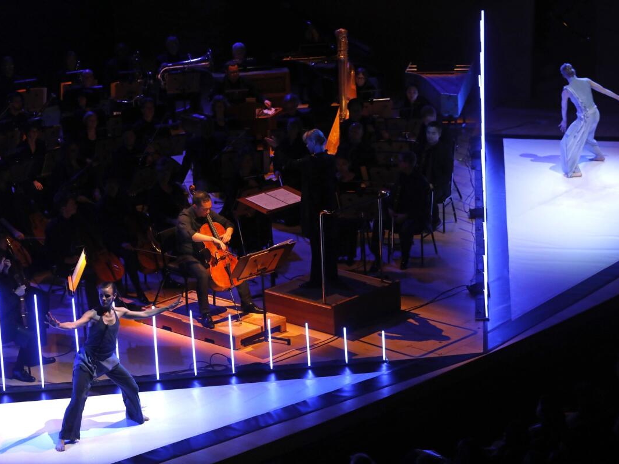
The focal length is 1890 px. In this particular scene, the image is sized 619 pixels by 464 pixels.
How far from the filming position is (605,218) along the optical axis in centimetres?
1908

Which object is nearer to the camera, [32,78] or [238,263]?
[238,263]

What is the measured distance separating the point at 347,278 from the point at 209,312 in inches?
61.1

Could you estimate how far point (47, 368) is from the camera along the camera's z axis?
1399 centimetres

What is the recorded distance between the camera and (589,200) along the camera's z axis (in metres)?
20.3

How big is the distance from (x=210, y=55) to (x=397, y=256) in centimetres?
732

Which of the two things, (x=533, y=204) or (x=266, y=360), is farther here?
(x=533, y=204)

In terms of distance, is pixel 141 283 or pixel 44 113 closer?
pixel 141 283

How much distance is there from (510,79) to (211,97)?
32.2ft

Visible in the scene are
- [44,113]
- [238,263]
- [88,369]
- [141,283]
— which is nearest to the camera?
[88,369]

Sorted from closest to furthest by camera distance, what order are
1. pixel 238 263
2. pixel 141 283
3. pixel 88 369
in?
pixel 88 369
pixel 238 263
pixel 141 283

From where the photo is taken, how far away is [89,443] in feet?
39.3

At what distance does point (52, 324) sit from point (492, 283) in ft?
16.9

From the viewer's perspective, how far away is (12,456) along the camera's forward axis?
1170 centimetres

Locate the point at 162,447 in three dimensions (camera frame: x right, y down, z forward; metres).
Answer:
(-0.91, 1.33, 11.62)

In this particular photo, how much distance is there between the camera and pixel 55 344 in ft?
48.8

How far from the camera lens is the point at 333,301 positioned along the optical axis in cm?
1502

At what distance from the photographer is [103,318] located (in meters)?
12.1

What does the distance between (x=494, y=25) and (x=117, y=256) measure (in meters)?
15.8

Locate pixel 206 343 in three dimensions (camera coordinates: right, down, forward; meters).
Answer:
(-0.82, 0.88, 14.91)

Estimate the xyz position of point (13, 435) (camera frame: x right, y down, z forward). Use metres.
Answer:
(-1.92, 1.32, 12.25)

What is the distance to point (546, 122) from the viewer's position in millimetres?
28066

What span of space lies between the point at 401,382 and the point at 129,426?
1856mm
